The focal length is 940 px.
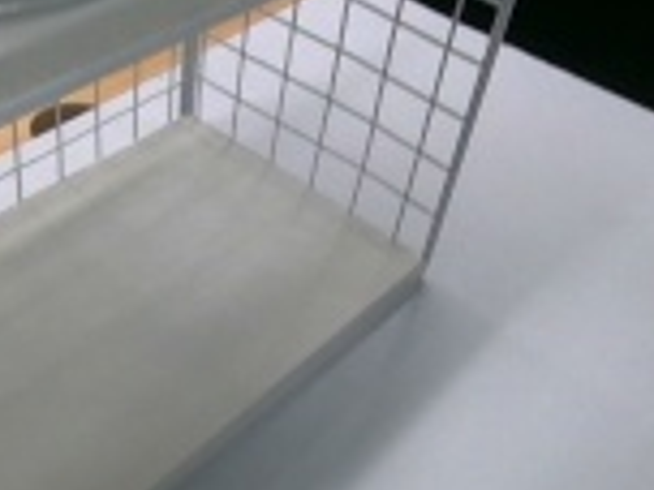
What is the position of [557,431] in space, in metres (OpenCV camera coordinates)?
(0.092, 0.077, 0.392)

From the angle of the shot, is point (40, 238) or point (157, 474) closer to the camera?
point (157, 474)

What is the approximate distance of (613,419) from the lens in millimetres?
401

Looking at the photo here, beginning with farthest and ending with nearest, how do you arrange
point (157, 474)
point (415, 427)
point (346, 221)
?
point (346, 221)
point (415, 427)
point (157, 474)

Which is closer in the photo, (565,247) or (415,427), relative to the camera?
(415,427)

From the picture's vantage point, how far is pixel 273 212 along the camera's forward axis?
1.453ft

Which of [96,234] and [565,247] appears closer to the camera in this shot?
[96,234]

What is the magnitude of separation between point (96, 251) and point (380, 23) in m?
0.298

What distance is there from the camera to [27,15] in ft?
0.596

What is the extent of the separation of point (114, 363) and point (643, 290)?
258 mm

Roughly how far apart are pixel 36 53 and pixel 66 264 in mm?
228

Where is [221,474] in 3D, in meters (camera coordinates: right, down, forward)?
(-0.040, 0.087, 0.346)

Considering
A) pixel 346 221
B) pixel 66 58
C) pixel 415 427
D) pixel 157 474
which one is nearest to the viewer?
pixel 66 58

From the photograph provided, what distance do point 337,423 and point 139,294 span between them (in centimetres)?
9.8

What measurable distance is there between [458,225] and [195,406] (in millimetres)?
188

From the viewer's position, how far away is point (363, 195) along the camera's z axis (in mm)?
485

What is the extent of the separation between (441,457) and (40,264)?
0.185 meters

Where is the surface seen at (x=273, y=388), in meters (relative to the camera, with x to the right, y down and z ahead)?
(-0.022, 0.056, 0.363)

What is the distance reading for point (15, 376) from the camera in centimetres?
34.5

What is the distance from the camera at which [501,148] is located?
53.8cm

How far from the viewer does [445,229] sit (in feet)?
1.563

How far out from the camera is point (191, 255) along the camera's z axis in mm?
412

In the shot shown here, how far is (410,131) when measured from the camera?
1.759ft
